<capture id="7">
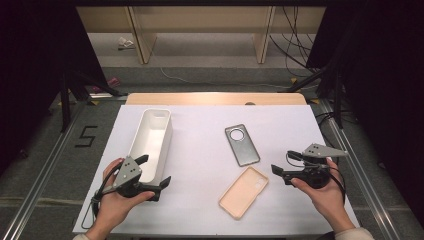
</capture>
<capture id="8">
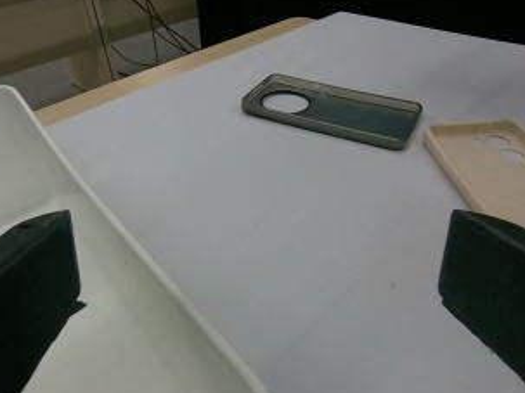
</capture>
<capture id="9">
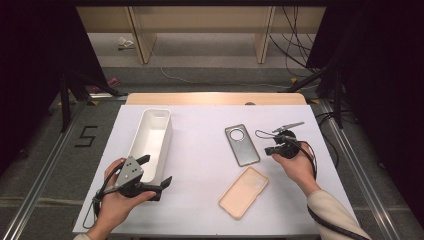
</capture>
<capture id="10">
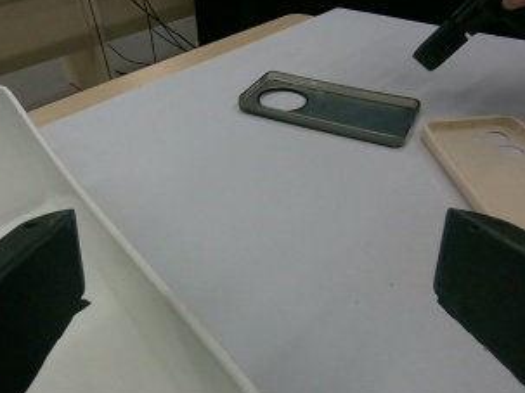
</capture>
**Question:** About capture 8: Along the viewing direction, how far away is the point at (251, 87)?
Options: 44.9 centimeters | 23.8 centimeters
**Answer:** 44.9 centimeters

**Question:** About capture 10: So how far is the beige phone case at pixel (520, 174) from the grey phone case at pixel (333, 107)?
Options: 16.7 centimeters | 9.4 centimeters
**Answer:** 16.7 centimeters

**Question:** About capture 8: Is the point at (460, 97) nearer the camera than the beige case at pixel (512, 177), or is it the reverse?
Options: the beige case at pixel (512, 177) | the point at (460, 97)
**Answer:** the beige case at pixel (512, 177)

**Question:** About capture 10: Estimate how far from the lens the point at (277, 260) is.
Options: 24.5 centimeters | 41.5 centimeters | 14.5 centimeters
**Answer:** 24.5 centimeters

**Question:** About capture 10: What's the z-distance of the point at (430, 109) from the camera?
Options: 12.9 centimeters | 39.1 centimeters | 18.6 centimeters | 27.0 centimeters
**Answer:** 39.1 centimeters

